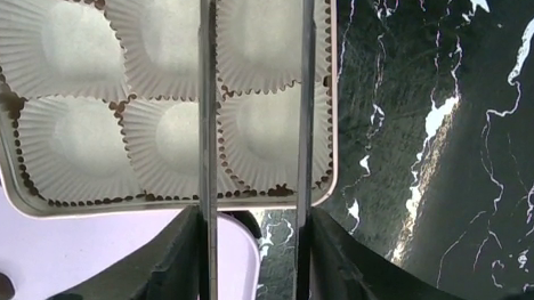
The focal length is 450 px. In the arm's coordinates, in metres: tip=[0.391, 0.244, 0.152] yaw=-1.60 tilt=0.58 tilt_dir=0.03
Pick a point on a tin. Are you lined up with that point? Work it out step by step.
Tin: at (96, 207)
Going straight down, the gripper lands at: (264, 131)
Gap right in the image ~ -0.096 m
Gap up in the image ~ -0.038 m
Image right, in the arm's axes = (cos(yaw), sin(yaw)) = (cos(-1.60), sin(-1.60)) = (-0.029, -1.000)
Image up, in the arm's axes = (-sin(yaw), cos(yaw)) = (1.000, -0.029)
Move = gap right * image right + gap up * image up = -0.096 * (-0.029, -1.000) + (-0.038) * (1.000, -0.029) = (-0.035, 0.097) m
Goal = tip + move = (0.391, 0.244) + (-0.035, 0.097) = (0.356, 0.341) m
Length of the move = sqrt((-0.035)**2 + 0.097**2) = 0.103 m
Lined up (within 0.02 m)? 0.103 >= 0.02, so no
